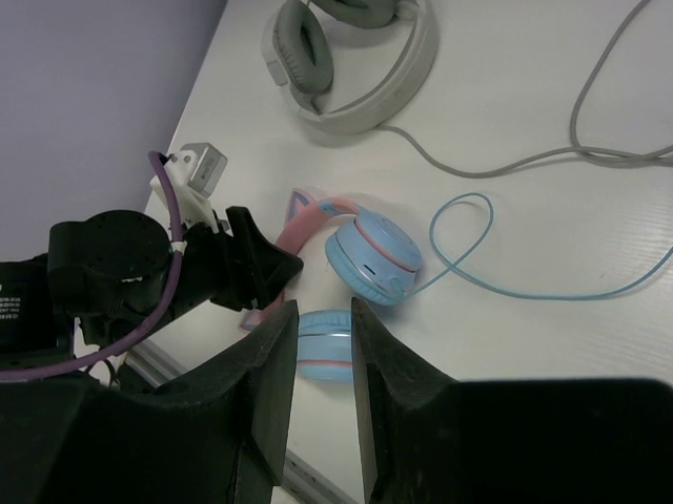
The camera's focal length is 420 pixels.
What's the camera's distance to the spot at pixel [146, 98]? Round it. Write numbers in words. seventy-four centimetres
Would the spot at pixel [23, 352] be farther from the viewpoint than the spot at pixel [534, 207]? no
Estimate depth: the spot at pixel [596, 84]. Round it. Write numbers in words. thirty-three centimetres
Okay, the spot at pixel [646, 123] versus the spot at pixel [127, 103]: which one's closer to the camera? the spot at pixel [646, 123]
